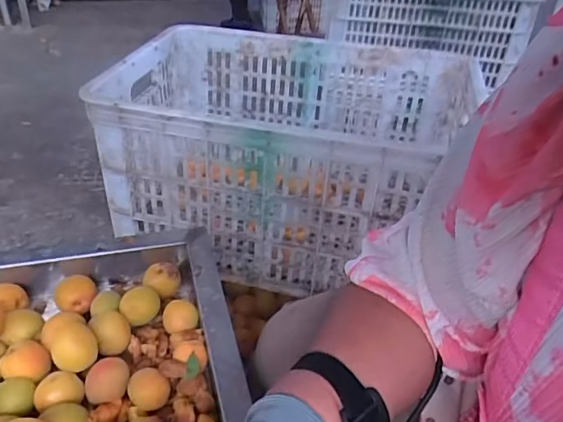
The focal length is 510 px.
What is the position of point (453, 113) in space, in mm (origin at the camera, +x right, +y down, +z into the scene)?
(297, -170, 901)

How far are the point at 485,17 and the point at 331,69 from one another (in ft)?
1.112

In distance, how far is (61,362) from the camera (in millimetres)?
449

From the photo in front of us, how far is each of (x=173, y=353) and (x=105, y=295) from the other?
0.103 m

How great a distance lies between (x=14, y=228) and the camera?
126.7 centimetres

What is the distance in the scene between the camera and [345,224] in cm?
67.9

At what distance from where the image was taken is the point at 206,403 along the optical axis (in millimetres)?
456

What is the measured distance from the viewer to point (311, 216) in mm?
685

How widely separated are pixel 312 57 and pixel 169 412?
2.183 feet

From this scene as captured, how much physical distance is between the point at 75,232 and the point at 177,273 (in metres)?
0.855

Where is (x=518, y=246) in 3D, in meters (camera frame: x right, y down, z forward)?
(0.125, 0.018, 0.275)

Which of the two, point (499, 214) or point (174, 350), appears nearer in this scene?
point (499, 214)

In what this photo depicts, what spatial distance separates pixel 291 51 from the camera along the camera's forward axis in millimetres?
899

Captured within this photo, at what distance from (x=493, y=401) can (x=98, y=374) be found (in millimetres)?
321

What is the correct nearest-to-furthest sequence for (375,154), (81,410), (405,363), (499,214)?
(499,214)
(405,363)
(81,410)
(375,154)

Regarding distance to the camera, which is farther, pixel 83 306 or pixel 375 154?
pixel 375 154

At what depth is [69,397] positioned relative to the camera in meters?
0.439

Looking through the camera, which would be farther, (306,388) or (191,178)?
(191,178)

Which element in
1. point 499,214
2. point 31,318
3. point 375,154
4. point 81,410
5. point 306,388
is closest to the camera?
point 499,214

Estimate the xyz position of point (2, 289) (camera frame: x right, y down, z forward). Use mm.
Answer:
(-289, 81, 511)

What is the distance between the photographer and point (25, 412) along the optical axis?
0.425 m

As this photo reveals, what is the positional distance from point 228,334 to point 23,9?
89.35 inches

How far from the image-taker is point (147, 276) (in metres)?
0.542
